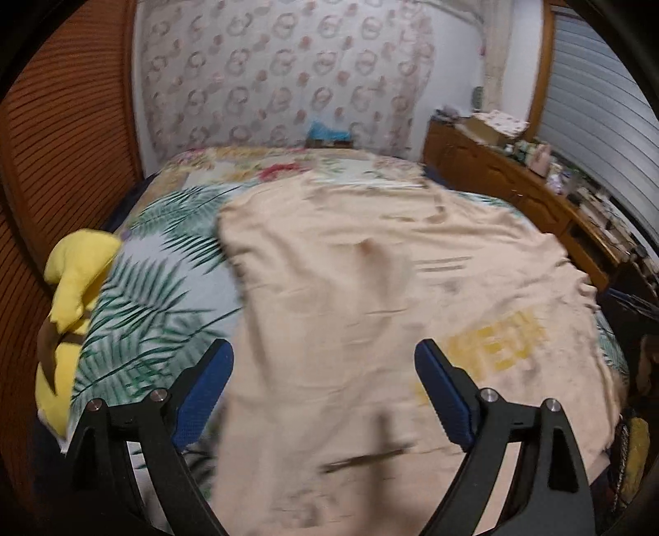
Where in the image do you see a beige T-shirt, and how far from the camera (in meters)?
(371, 289), 0.205 meters

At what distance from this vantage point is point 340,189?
0.33 meters

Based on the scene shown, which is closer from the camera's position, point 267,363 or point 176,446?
point 176,446

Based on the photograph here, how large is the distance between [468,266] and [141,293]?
1.086 ft

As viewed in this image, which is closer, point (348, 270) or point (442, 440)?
point (442, 440)

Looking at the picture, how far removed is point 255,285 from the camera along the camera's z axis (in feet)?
0.63

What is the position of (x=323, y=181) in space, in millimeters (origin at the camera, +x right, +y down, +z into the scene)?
(2, -136, 343)

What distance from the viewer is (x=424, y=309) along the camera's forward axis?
20.3cm

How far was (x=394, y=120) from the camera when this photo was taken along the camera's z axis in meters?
1.76

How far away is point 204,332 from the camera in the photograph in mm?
170

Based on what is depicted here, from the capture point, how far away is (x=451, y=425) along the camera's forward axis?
68 mm

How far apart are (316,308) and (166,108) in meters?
2.14

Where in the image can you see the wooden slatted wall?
[50,165]

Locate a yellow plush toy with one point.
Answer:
(70, 297)

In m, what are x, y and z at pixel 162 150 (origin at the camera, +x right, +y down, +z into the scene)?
(-1.308, -1.043, 1.591)

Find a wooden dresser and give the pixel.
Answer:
(515, 186)

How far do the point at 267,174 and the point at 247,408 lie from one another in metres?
1.03

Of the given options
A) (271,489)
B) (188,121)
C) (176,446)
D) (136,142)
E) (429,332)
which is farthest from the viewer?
(188,121)

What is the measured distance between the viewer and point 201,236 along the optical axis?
0.25 meters

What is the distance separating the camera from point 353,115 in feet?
5.63

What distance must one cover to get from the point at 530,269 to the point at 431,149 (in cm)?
206.7
